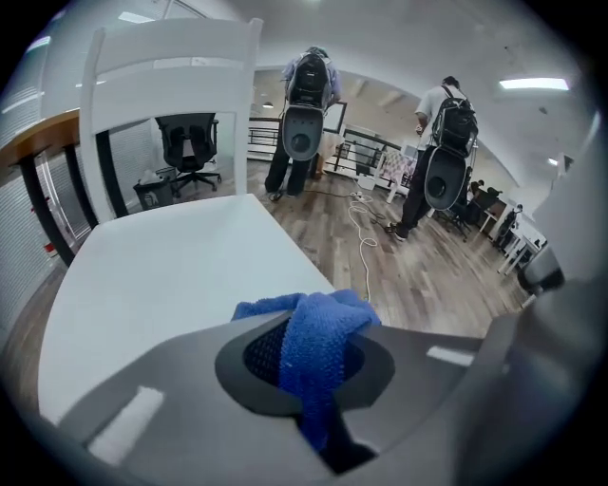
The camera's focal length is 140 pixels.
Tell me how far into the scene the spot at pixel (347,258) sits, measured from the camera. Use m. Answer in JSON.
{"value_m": 0.866}
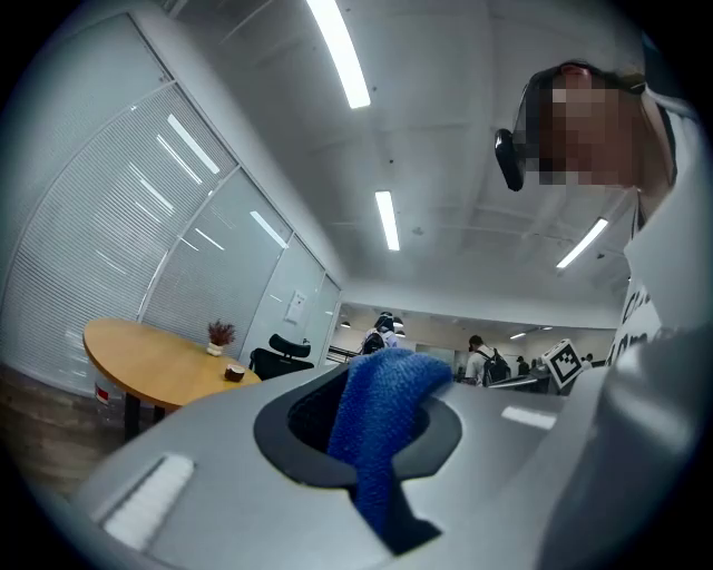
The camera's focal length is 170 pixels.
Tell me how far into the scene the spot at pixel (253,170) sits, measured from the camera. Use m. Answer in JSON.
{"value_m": 1.481}
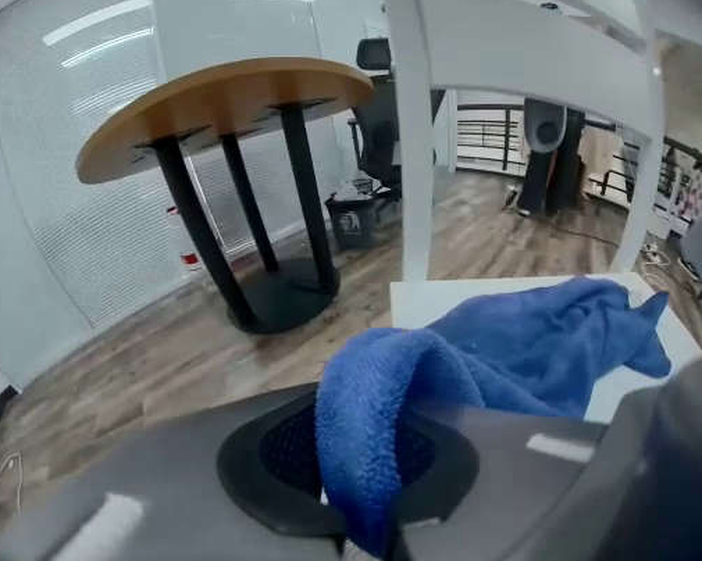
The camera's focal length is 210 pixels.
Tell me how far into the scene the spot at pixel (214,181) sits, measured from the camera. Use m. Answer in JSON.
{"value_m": 1.068}
